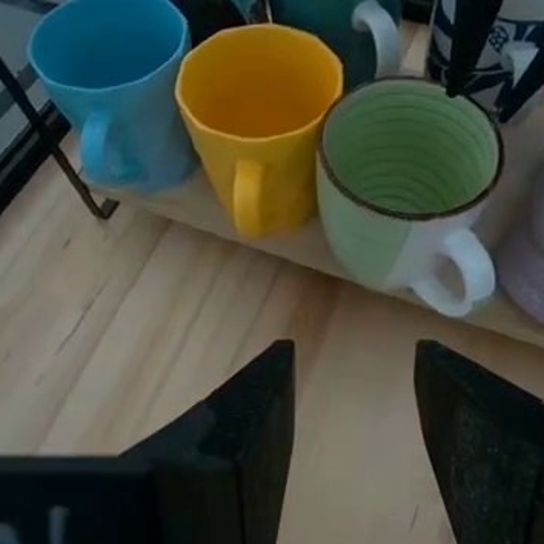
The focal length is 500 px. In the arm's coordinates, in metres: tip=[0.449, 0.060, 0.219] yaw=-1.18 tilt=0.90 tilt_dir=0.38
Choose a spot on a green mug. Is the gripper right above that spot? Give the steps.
Green mug: pixel (408, 175)
Going straight down, the gripper lands at: (332, 508)
Error right in the picture ≈ 0.043 m
Error up in the picture ≈ 0.162 m
Picture right, in the arm's axes = (cos(yaw), sin(yaw)) = (cos(-1.18), sin(-1.18)) = (0.381, -0.925)
Picture up, in the arm's axes = (-sin(yaw), cos(yaw)) = (0.925, 0.381)
Move = error right × picture right + error up × picture up = 0.043 × (0.381, -0.925) + 0.162 × (0.925, 0.381) = (0.166, 0.022) m
New position = tip + move = (0.449, 0.060) + (0.166, 0.022) = (0.615, 0.082) m
Distance to move = √(0.166² + 0.022²) = 0.167 m
Lined up (within 0.02 m)? 0.167 ≥ 0.02, so no
